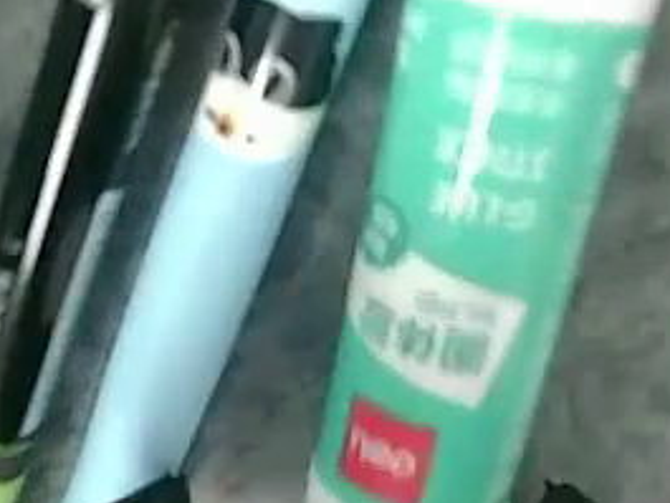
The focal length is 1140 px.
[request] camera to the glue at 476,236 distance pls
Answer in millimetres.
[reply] Roughly 98 mm.
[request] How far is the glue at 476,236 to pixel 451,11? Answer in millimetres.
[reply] Approximately 19 mm.
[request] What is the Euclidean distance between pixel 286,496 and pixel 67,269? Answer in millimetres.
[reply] About 37 mm, straight-line.
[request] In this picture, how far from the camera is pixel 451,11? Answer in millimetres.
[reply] 94 mm.
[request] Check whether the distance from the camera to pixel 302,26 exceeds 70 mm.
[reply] yes
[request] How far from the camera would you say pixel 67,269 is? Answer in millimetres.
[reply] Roughly 106 mm from the viewpoint.
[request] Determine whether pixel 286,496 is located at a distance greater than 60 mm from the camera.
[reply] yes
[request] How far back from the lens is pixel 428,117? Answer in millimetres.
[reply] About 97 mm.
